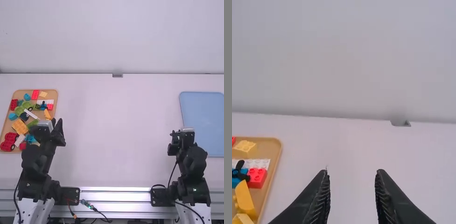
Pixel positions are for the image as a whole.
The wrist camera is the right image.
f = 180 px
Is the small yellow brick at <245, 147> left or right of the gripper, and by how much?
A) right by 0.240 m
B) left by 0.240 m
B) left by 0.240 m
Along the direction of approach, how far does the small yellow brick at <245, 147> lie ahead of the tips?
A) 0.148 m
B) 0.264 m
B) 0.264 m
